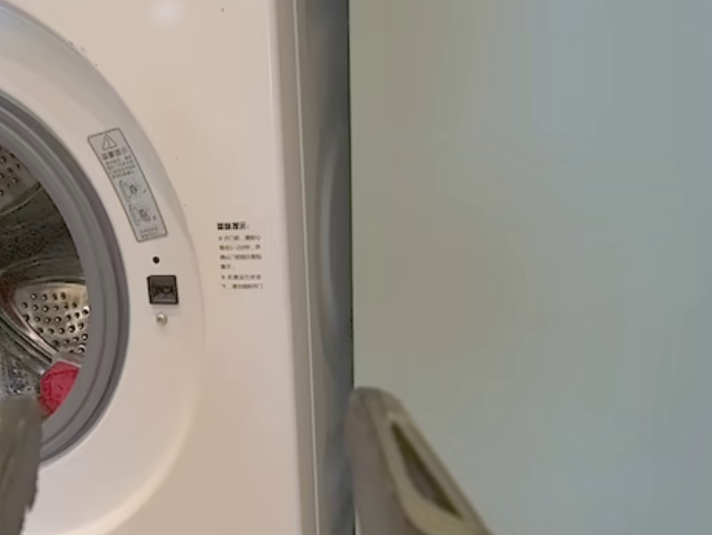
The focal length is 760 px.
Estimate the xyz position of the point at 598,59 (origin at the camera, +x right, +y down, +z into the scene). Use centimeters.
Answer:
(13.5, -11.9, 47.5)

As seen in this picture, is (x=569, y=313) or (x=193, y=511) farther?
(x=193, y=511)

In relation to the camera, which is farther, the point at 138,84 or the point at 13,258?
the point at 13,258

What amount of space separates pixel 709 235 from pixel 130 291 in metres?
0.381

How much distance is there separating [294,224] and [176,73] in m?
0.127

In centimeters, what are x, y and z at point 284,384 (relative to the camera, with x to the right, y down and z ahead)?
(-5.2, 8.4, 54.3)

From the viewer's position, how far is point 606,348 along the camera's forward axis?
0.523m

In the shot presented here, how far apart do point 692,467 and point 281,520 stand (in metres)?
0.281

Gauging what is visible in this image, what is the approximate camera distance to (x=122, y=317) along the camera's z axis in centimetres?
56.3

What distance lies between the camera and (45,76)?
1.673ft

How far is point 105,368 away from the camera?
57.6 cm

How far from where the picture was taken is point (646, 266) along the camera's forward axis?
19.95 inches

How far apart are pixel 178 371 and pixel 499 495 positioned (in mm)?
248

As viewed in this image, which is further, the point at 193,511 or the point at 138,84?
the point at 193,511

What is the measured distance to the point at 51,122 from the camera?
0.521m

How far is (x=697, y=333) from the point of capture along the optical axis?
1.694 ft

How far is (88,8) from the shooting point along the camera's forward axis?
476 millimetres
